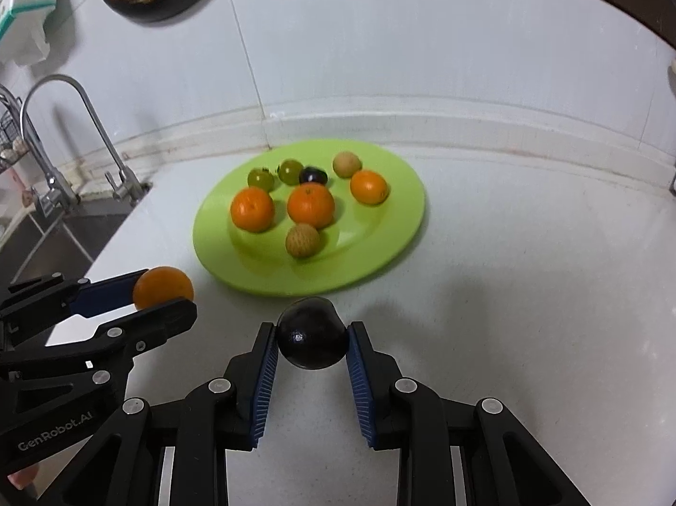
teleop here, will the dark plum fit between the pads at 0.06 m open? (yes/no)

Yes.

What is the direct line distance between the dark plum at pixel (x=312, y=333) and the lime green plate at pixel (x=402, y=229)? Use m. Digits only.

0.143

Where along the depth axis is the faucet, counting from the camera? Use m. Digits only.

0.329

